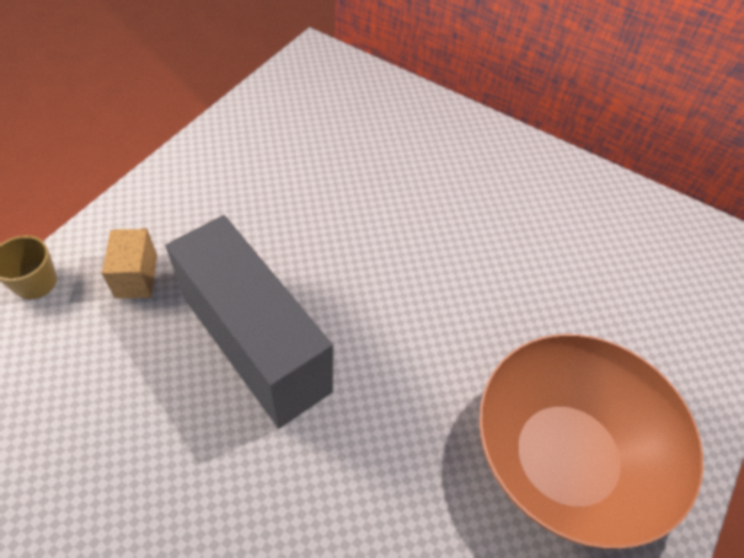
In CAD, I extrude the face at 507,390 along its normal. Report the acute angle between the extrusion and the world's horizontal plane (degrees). 40
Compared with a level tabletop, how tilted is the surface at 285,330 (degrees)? 0
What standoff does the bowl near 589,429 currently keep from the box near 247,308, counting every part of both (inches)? 6
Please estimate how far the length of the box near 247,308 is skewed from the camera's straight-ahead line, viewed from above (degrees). 42
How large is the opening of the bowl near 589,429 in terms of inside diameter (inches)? 8
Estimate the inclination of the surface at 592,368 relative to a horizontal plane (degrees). 52
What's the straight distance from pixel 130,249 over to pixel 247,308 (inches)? 7
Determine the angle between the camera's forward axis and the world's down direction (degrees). 35
